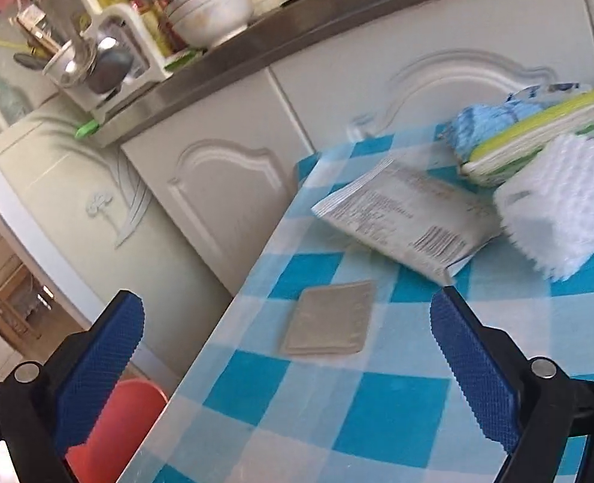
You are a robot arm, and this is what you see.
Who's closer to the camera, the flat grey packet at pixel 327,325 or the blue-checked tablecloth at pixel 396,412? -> The blue-checked tablecloth, by the look of it.
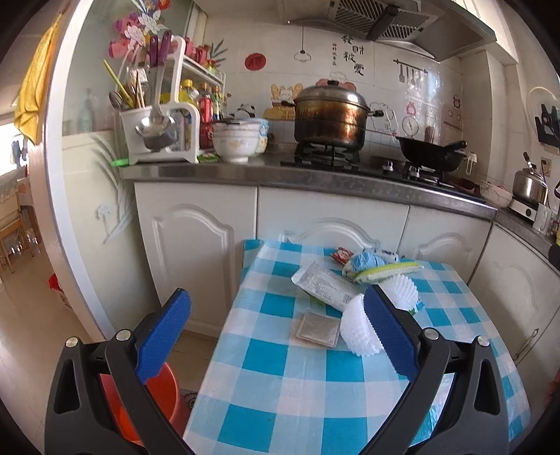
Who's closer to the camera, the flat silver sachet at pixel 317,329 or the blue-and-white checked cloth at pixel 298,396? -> The blue-and-white checked cloth, by the look of it.
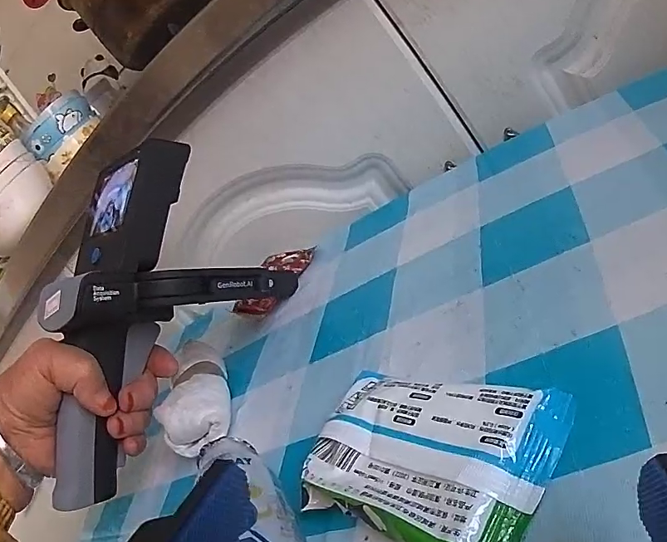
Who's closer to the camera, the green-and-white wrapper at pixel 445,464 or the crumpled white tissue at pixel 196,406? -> The green-and-white wrapper, by the look of it.
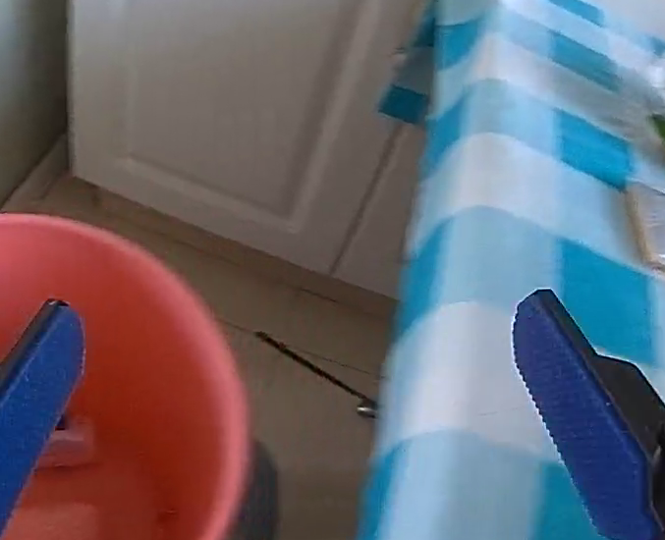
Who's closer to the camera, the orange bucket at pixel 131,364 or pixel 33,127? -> The orange bucket at pixel 131,364, by the look of it.
